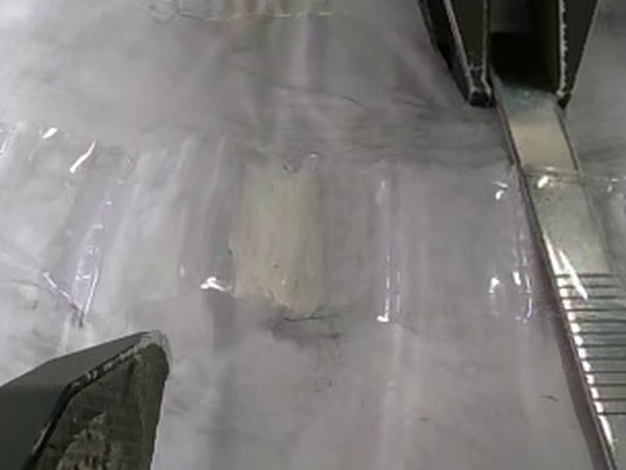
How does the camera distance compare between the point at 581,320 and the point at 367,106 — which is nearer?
the point at 581,320

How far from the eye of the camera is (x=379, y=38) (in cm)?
16.5

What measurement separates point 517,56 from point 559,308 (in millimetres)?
56

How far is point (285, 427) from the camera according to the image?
0.348ft

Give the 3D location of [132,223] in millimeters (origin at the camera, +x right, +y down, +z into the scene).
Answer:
(-29, -2, 136)

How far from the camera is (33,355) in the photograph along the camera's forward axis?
118mm

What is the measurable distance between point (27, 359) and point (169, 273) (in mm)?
24

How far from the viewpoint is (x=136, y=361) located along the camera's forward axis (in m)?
0.088

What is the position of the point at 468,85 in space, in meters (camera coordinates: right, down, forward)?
(0.028, -0.026, 0.143)

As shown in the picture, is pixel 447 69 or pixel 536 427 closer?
pixel 536 427

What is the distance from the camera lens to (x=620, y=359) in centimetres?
10.6

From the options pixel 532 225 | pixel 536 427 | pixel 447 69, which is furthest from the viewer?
pixel 447 69

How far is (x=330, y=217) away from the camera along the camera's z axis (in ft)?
0.434

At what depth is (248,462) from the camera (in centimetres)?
10.3

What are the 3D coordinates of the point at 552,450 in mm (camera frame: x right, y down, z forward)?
(30, 27, 98)

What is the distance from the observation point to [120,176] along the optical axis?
14.5cm

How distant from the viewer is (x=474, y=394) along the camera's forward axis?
0.347ft

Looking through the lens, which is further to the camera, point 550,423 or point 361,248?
point 361,248

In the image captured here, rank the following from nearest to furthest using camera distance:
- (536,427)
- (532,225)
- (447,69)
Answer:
(536,427) → (532,225) → (447,69)

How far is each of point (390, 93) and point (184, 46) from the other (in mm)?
48

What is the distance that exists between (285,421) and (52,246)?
2.05 inches
